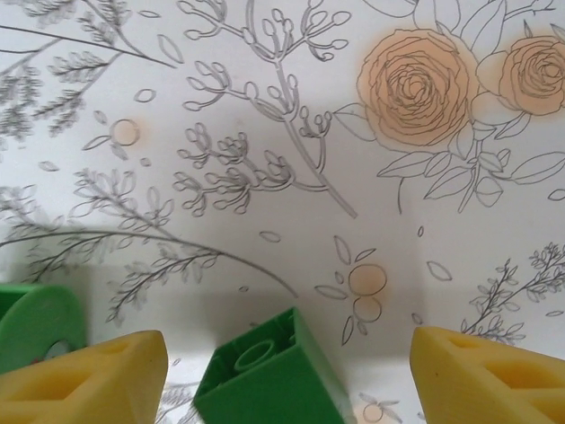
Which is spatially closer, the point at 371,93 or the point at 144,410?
the point at 144,410

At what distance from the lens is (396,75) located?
0.114 meters

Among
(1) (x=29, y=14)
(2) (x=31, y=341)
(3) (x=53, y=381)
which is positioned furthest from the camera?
(1) (x=29, y=14)

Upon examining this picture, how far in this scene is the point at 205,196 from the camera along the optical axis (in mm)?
116

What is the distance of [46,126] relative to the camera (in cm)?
11.5

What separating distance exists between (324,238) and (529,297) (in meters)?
0.073

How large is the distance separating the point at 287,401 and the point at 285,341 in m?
0.020

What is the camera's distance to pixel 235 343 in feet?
0.368

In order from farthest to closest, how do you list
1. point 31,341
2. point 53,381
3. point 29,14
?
point 29,14, point 31,341, point 53,381

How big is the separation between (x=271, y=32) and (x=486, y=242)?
0.100 m

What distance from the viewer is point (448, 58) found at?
0.374 feet

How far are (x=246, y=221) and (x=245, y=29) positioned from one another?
2.47 inches

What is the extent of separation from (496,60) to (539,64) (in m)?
0.014

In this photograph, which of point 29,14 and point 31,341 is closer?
point 31,341

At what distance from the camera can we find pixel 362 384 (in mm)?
119

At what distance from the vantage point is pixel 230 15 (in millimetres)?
113

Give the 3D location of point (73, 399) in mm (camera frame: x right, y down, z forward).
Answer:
(-36, 32, 60)

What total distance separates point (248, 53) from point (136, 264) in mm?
79

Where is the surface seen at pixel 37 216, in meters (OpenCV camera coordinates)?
(-0.082, 0.002, 0.116)

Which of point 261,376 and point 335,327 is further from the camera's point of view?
point 335,327

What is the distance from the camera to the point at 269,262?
0.384 feet

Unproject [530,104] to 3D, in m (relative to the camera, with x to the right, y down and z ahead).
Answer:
(0.082, -0.036, 0.115)

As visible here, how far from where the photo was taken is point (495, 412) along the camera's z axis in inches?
2.31
